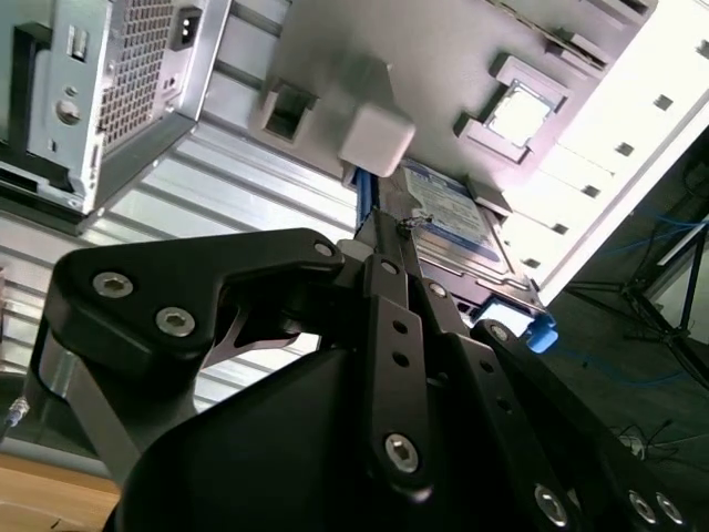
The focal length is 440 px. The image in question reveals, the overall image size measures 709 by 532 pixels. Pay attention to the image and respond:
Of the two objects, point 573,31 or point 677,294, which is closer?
point 573,31

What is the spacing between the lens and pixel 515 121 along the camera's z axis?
31.5 centimetres

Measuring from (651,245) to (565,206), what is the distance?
120.2cm

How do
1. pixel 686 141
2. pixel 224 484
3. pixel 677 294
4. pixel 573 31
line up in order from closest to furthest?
pixel 224 484
pixel 573 31
pixel 686 141
pixel 677 294

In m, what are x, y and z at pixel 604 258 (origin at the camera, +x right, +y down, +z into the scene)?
(0.788, -0.015, 1.364)

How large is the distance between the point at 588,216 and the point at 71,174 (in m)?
0.378

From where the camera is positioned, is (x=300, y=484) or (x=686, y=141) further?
(x=686, y=141)

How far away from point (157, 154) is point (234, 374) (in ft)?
0.955

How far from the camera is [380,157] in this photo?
20.1cm

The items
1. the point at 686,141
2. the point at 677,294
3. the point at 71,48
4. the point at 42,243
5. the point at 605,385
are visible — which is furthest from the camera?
the point at 605,385

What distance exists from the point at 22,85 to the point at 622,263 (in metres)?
1.549

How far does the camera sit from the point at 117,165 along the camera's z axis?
23.4 cm

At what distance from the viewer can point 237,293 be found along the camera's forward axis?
0.095m

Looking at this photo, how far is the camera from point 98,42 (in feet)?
0.498

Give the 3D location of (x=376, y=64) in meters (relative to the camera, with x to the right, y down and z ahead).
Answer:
(0.016, -0.140, 0.308)

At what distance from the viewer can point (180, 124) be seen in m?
0.309

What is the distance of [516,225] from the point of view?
0.384m

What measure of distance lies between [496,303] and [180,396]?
0.187m

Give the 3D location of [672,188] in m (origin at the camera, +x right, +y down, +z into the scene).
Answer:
(0.918, -0.214, 1.244)

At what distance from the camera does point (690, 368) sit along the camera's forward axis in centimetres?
106.2

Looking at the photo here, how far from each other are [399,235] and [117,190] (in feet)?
0.505

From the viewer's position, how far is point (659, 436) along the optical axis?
1.812 meters

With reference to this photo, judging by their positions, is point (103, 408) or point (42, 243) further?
point (42, 243)
